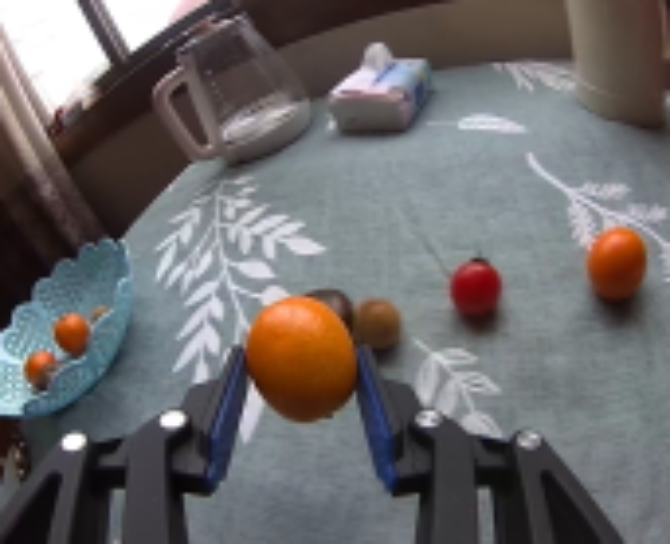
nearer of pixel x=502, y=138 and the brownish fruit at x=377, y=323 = The brownish fruit at x=377, y=323.
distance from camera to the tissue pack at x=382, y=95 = 33.0 cm.
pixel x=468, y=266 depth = 17.5 cm.
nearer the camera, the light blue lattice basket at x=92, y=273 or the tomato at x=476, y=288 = The tomato.
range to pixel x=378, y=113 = 34.8 cm.
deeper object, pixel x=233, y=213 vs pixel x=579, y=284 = Pixel x=233, y=213.
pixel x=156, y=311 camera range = 28.0 cm.
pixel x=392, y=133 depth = 35.8 cm.
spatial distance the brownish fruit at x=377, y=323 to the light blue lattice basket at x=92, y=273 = 32.2 cm.
